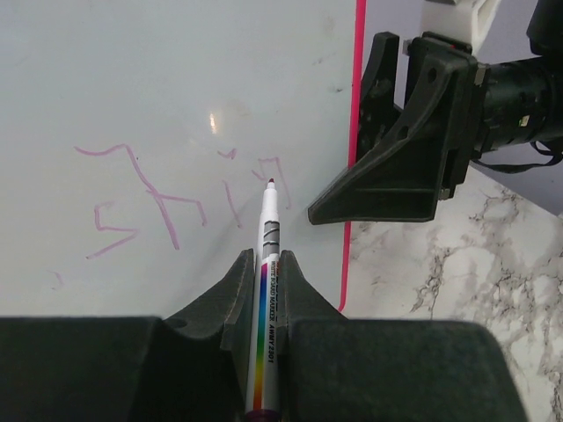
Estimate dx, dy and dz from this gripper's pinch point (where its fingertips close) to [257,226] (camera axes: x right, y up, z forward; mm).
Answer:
(-12, 11, 84)

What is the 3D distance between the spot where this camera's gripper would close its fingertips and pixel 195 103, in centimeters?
8.8

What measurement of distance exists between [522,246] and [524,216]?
0.05 metres

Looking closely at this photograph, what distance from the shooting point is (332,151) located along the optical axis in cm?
22.7

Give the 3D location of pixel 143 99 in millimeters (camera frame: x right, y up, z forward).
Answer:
(-67, 55, 163)

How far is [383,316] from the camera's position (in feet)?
1.22

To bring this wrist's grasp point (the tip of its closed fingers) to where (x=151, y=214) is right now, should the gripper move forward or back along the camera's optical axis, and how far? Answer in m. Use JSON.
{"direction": "forward", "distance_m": 0.047}

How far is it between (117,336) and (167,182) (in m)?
0.17

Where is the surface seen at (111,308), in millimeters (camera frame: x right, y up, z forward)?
(-111, -60, 220)

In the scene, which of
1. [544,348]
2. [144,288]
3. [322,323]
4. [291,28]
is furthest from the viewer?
[544,348]

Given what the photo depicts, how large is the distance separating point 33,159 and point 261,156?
11.3cm

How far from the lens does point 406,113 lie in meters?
0.20

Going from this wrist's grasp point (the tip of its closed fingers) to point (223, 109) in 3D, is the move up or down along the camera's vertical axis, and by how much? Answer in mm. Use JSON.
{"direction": "up", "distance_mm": 75}

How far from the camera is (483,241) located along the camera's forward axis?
0.44m

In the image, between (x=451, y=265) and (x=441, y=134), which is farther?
(x=451, y=265)

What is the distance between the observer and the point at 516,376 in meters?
0.35

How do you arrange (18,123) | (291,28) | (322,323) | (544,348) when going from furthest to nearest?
1. (544,348)
2. (291,28)
3. (18,123)
4. (322,323)

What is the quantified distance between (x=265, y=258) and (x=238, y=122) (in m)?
0.09

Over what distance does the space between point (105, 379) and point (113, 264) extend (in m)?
0.19

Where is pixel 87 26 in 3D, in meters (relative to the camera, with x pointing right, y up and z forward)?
(-0.081, 0.077, 0.139)

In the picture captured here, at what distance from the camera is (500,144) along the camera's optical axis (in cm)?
22.3

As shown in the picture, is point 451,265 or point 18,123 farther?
point 451,265

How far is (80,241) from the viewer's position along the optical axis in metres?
0.19

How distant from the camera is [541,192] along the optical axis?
498mm

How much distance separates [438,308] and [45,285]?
0.37 metres

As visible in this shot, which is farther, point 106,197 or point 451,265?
point 451,265

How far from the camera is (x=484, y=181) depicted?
0.49m
